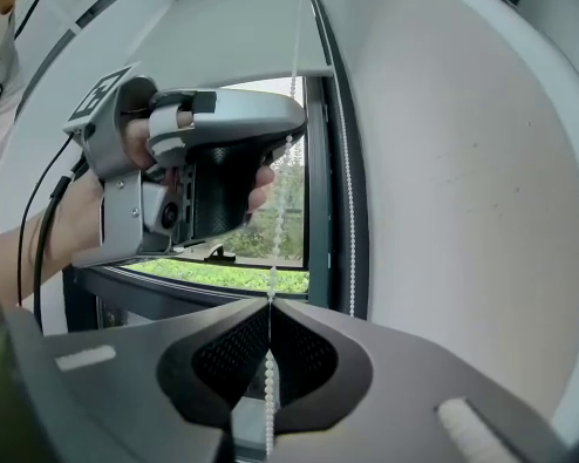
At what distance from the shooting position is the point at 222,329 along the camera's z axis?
6.9cm

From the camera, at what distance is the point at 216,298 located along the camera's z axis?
282mm

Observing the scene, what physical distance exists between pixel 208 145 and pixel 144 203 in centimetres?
5.6

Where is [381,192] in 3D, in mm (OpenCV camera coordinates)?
(116, -47, 209)

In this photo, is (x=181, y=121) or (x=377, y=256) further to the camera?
(x=377, y=256)

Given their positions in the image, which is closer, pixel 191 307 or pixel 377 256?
pixel 377 256

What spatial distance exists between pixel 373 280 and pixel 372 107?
23.9cm

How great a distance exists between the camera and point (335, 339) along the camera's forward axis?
0.07m

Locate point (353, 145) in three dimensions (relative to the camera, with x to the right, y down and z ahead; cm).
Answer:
(10.4, -13.5, 25.8)

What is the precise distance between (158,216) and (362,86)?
0.32 metres

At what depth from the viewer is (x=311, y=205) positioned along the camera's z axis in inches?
11.43

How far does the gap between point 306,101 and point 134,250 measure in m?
0.39

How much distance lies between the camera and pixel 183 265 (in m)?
0.72

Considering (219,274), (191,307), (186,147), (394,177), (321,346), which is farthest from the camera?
(219,274)

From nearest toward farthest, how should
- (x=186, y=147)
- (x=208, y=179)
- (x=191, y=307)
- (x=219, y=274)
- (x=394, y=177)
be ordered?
(x=186, y=147), (x=208, y=179), (x=394, y=177), (x=191, y=307), (x=219, y=274)

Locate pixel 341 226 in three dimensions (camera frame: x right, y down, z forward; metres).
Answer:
(0.082, -0.007, 0.275)

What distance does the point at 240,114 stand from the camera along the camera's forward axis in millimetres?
93

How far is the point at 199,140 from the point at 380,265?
0.759ft

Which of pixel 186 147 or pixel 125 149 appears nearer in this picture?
pixel 125 149

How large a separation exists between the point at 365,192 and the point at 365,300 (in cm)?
15.4

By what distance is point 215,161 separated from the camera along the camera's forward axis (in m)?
0.13

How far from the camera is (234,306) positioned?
94 millimetres

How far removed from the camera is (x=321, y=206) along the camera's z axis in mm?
289
